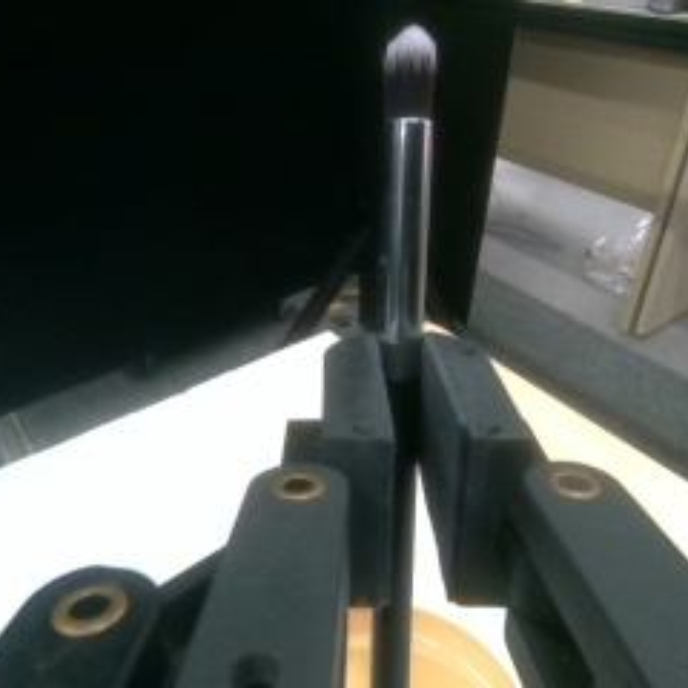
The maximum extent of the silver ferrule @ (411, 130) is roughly 35 millimetres.
